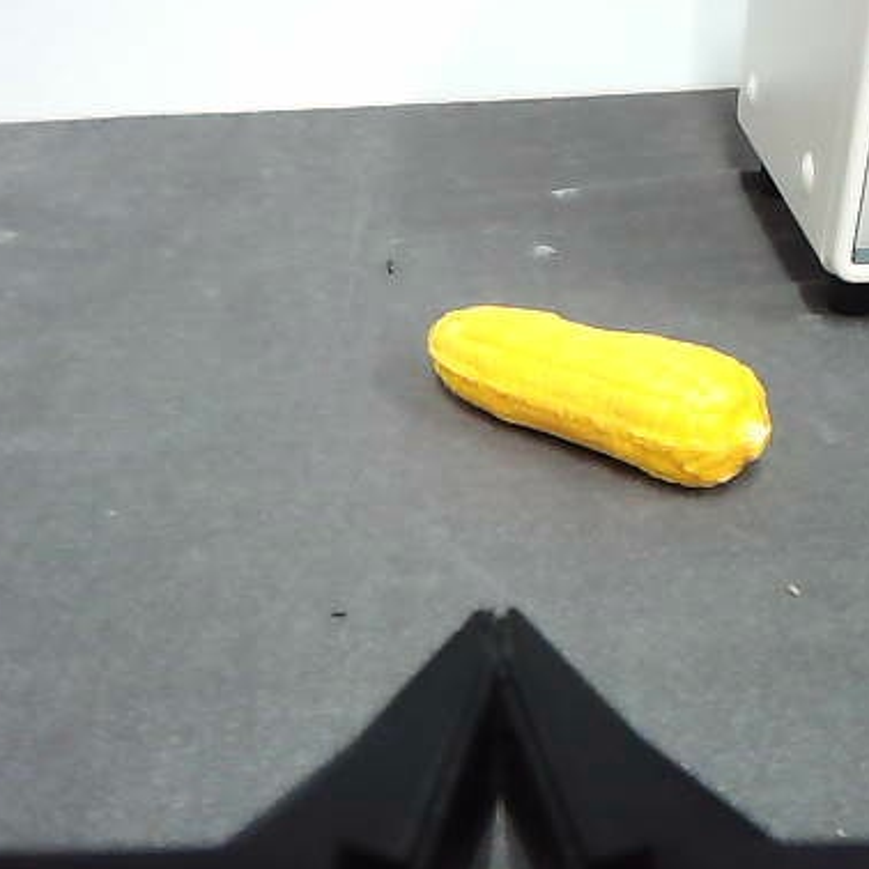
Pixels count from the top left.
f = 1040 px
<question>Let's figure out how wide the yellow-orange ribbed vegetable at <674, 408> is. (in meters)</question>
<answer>Roughly 0.04 meters</answer>
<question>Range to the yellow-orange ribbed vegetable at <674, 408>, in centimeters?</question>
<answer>Roughly 33 centimeters</answer>
